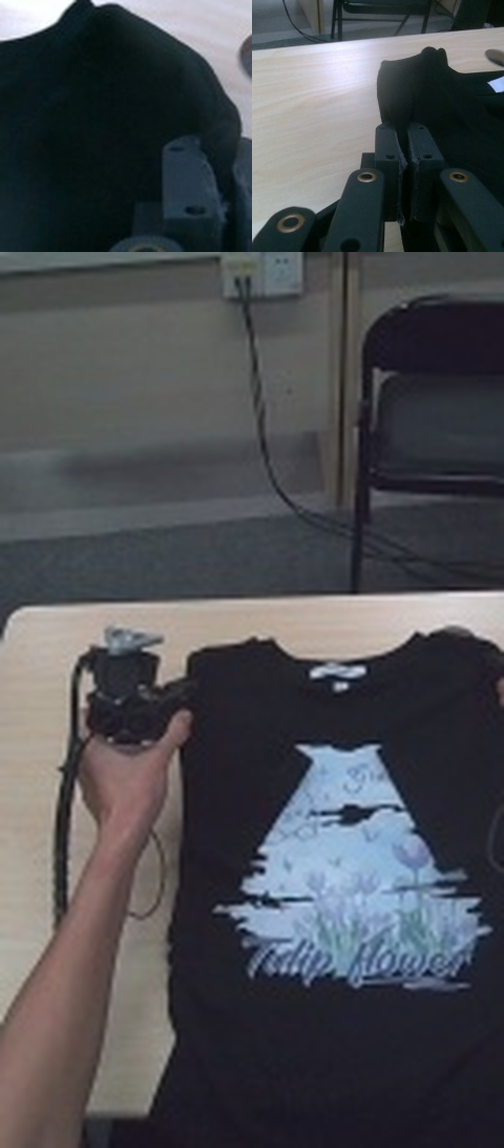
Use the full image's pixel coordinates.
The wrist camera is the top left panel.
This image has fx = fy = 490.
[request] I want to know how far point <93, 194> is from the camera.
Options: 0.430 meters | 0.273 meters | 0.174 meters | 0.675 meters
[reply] 0.174 meters
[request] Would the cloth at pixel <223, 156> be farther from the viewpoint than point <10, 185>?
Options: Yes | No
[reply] No
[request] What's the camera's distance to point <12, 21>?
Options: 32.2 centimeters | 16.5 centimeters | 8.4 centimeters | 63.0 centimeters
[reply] 32.2 centimeters
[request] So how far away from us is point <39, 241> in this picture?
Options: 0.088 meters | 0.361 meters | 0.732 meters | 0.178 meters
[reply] 0.178 meters
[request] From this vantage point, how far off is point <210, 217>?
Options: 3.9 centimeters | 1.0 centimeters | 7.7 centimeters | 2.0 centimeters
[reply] 7.7 centimeters
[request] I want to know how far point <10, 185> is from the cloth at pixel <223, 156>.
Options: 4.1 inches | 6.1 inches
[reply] 4.1 inches
